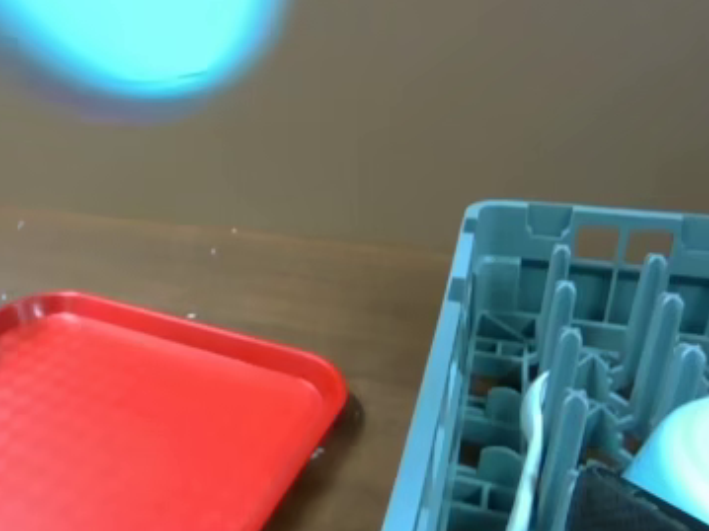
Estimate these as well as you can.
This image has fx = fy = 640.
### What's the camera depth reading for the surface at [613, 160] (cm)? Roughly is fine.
about 58 cm

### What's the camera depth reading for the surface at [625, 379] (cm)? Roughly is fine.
about 43 cm

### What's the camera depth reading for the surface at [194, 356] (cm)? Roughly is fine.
about 46 cm

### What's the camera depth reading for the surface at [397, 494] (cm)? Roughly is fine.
about 21 cm

